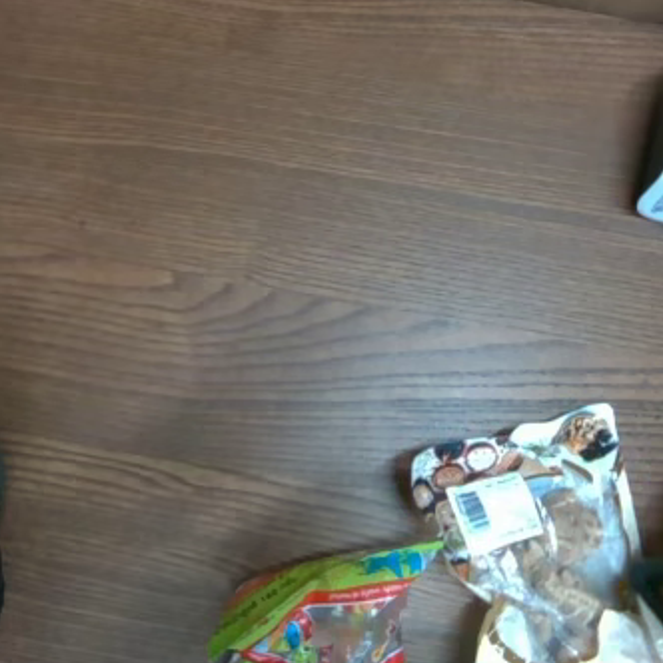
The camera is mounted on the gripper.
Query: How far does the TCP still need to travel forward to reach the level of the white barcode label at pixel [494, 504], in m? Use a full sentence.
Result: The remaining forward travel before the fingers are even with the white barcode label at pixel [494, 504] is 0.245 metres.
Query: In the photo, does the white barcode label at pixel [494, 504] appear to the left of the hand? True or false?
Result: false
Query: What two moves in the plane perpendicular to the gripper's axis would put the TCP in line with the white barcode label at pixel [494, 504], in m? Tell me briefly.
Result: Shift 0.100 metres right and 0.199 metres down.
